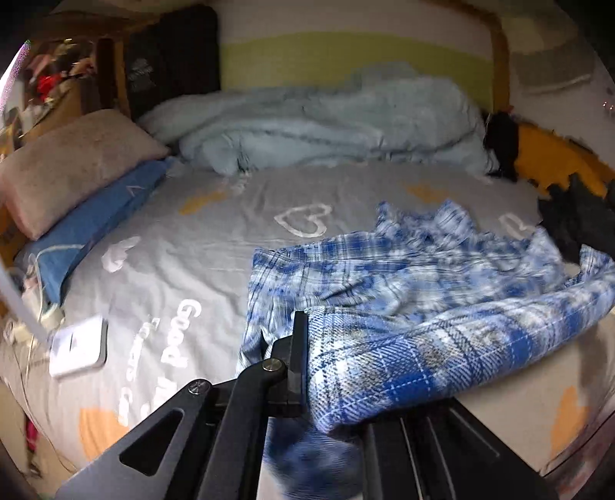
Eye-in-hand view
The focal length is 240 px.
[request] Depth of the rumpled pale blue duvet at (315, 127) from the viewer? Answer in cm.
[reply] Looks like 63.4 cm.
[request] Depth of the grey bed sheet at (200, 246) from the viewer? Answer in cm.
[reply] Looks like 40.4 cm.
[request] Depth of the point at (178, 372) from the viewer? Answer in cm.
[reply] Looks like 21.2 cm.
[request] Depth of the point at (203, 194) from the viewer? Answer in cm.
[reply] Looks like 60.2 cm.
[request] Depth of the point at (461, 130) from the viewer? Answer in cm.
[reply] Looks like 60.4 cm.
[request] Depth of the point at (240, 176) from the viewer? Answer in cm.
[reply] Looks like 67.1 cm.
